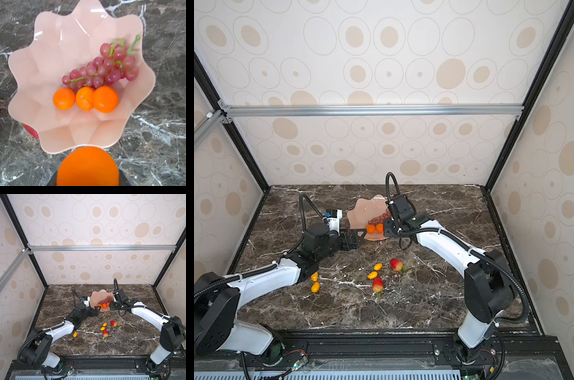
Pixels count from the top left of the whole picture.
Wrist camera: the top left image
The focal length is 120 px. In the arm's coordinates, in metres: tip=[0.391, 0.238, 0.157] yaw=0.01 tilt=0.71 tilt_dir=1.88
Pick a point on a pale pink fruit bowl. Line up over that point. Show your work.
Pale pink fruit bowl: pixel (61, 56)
Where the gripper would land: (87, 176)
Gap right in the image ≈ -0.088 m
Gap up in the image ≈ 0.187 m
Image right, in the arm's axes = (cos(yaw), sin(yaw)) = (cos(0.01), sin(0.01)) = (1.000, 0.010)
Image up, in the arm's axes = (-sin(yaw), cos(yaw)) = (-0.010, 1.000)
Move = gap right · image right + gap up · image up = -0.088 · (1.000, 0.010) + 0.187 · (-0.010, 1.000) = (-0.090, 0.186) m
Target = tip + move = (0.391, 0.238) + (-0.090, 0.186) = (0.301, 0.424) m
Distance to move = √((-0.090)² + 0.186²) = 0.207 m
Lined up to begin with (within 0.02 m)? 0.207 ≥ 0.02, so no
